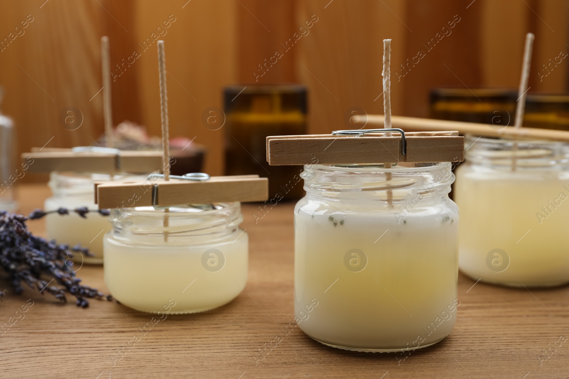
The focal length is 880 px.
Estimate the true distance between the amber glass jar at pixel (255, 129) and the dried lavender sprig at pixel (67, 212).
210 millimeters
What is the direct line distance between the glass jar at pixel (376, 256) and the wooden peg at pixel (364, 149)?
40 millimeters
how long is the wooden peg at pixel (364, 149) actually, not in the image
73 millimeters
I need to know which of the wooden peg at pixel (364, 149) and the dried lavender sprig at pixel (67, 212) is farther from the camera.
The dried lavender sprig
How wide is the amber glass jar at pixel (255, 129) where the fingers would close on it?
78 millimeters
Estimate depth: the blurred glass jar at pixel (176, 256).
363 millimeters
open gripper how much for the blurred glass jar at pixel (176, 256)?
61 millimeters
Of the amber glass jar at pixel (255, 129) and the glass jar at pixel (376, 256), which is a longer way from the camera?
The amber glass jar
